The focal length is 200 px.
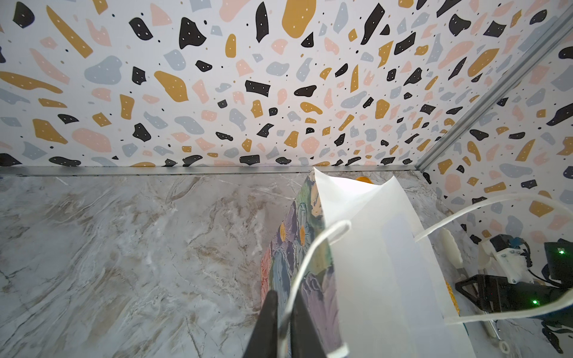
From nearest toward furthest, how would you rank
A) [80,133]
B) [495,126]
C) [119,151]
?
[80,133]
[119,151]
[495,126]

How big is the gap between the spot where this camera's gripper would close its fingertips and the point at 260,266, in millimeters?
326

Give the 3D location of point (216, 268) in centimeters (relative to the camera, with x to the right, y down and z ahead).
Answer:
(-12.7, 14.3, 38.4)

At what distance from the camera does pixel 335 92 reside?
18.60 inches

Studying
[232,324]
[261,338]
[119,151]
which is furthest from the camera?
[119,151]

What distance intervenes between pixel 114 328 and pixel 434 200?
85.3 cm

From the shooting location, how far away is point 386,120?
0.582 metres

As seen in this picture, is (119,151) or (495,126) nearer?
(119,151)

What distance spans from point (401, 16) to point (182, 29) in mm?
396

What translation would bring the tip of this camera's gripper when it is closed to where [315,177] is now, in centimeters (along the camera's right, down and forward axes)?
(3.3, -6.1, 10.5)

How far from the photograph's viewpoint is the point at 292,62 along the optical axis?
0.396 metres

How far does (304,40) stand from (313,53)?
0.032 m

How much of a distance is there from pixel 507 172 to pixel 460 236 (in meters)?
0.212

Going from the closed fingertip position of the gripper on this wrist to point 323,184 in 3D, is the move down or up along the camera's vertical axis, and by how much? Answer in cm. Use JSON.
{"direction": "up", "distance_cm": 5.5}

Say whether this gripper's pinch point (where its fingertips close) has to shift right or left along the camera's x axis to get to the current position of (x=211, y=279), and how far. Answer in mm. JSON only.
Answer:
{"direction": "left", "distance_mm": 132}

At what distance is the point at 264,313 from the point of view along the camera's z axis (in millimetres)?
78

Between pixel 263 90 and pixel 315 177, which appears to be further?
pixel 263 90

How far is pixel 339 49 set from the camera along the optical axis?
1.309 feet

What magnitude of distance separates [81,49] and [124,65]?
0.051m

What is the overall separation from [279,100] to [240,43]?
0.132 meters

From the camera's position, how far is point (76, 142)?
1.330 ft

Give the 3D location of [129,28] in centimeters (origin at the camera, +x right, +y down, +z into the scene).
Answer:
(-22.8, -22.4, 29.9)

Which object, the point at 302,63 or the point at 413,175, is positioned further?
the point at 413,175

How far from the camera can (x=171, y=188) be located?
1.498ft

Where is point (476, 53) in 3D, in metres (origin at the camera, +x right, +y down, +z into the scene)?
(0.462, -0.304, 0.482)

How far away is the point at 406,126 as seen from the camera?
62.3 centimetres

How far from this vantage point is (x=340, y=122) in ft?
1.793
